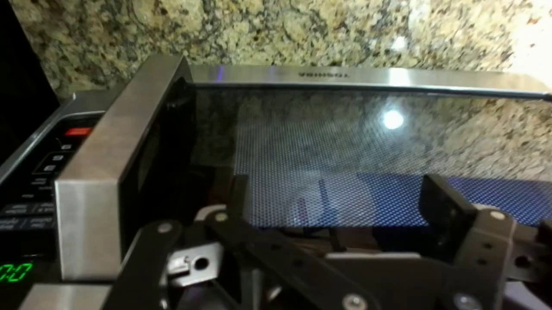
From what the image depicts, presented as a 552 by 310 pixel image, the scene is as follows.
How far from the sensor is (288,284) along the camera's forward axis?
0.257ft

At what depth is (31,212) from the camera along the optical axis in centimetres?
19.8

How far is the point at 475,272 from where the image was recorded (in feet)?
0.263

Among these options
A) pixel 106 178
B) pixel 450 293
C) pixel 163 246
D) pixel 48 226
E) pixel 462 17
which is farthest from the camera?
pixel 462 17

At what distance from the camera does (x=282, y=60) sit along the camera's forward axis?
0.345m

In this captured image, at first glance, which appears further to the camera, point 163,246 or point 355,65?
point 355,65

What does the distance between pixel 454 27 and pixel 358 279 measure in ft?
1.117

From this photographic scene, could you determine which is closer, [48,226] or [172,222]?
[172,222]

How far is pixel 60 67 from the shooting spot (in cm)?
33.7

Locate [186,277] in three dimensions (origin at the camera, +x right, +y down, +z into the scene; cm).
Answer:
(-3.3, 4.4, 11.3)

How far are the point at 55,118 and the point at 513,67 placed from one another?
481mm

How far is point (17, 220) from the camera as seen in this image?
0.193m

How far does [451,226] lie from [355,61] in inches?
10.04

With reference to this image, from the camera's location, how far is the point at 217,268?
4.57 inches

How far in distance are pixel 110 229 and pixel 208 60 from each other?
0.832 feet

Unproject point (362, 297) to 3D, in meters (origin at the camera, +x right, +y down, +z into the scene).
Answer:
(0.019, 0.032, 0.071)

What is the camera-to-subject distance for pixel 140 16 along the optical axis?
1.018 feet
